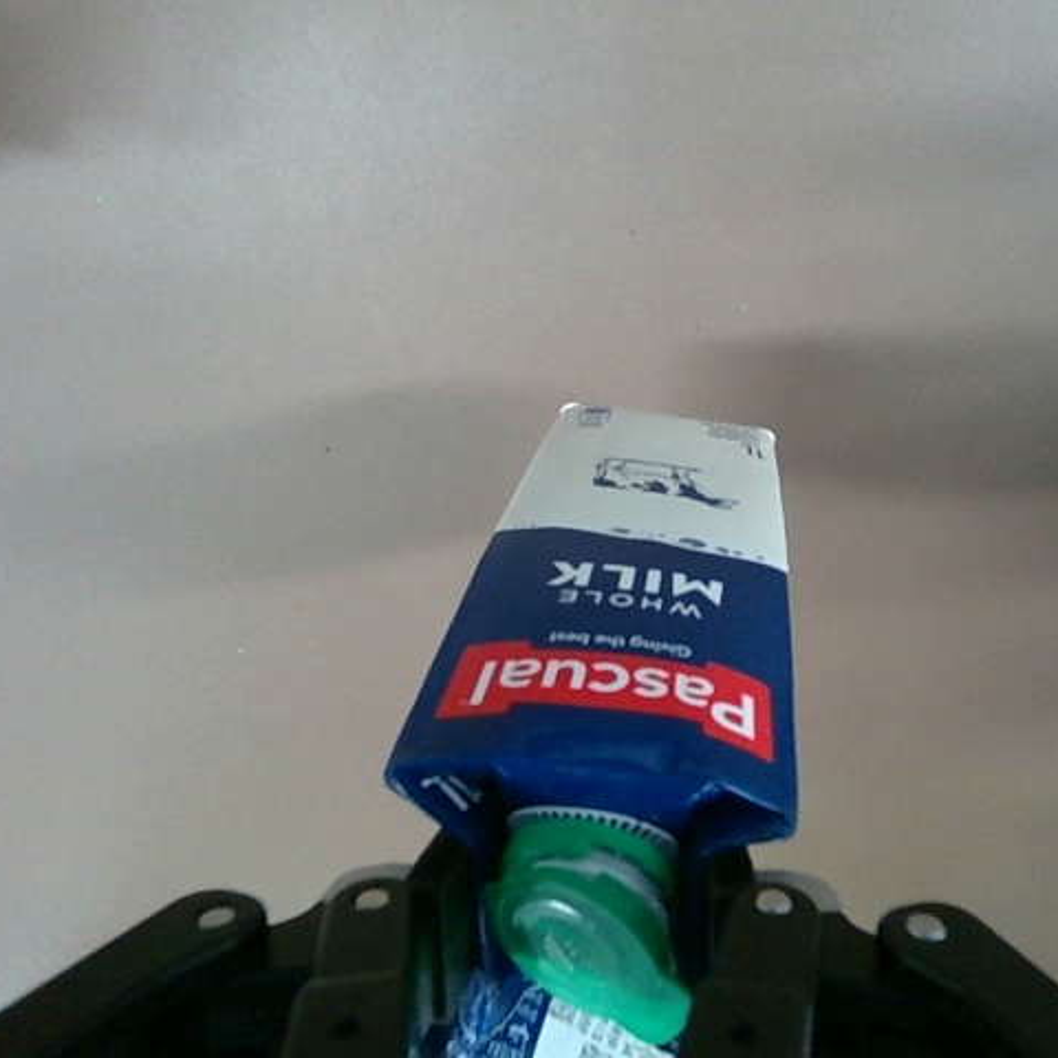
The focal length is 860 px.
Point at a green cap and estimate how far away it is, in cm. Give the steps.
Position in the image: (585, 922)
Edges: (568, 1001), (635, 821)
Apparent size = sqrt((635 - 568)**2 + (1001 - 821)**2) = 192 px
True size ~ 3.1 cm
Depth = focal length * true size / apparent size = 860 * 3.1 / 192 = 13.9 cm
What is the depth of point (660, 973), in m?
0.129
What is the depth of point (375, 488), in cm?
48.8
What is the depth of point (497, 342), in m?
0.450
